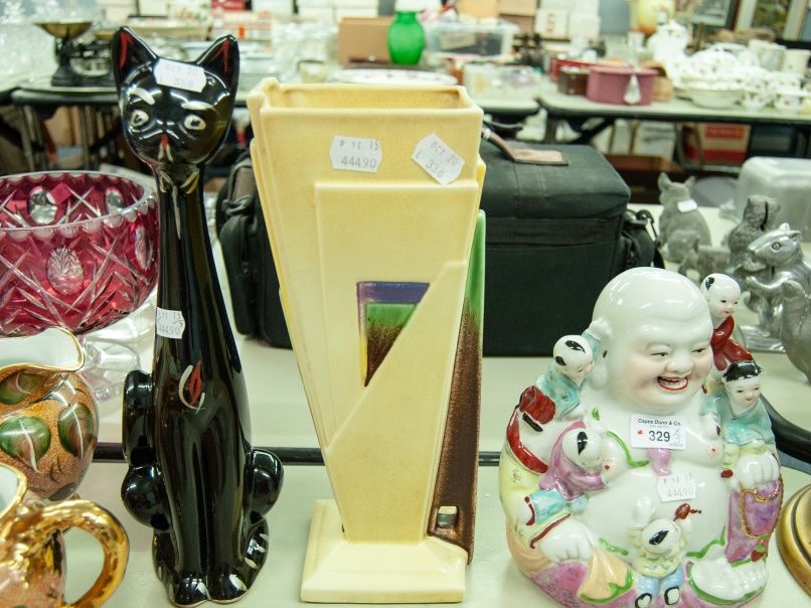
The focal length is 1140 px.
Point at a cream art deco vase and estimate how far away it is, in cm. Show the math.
Pixel: (380, 321)
Opposite edges: (360, 88), (404, 599)
Size in the image = sqrt((404 - 360)^2 + (599 - 88)^2) = 513 px
Physical size ≈ 31.7 cm
Depth = focal length * physical size / size in the image = 1140 * 31.7 / 513 = 70.4 cm
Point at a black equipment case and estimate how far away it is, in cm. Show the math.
Pixel: (550, 246)
Opposite edges: (522, 354), (577, 145)
Size in the image = sqrt((577 - 522)^2 + (354 - 145)^2) = 216 px
Physical size ≈ 19.5 cm
Depth = focal length * physical size / size in the image = 1140 * 19.5 / 216 = 102.9 cm
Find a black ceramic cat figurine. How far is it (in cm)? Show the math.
Pixel: (189, 342)
Opposite edges: (169, 60), (209, 600)
Size in the image = sqrt((209 - 169)^2 + (600 - 60)^2) = 541 px
Physical size ≈ 33.1 cm
Depth = focal length * physical size / size in the image = 1140 * 33.1 / 541 = 69.7 cm
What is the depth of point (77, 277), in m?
0.82
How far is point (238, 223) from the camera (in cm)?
100.0
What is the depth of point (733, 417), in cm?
74.8
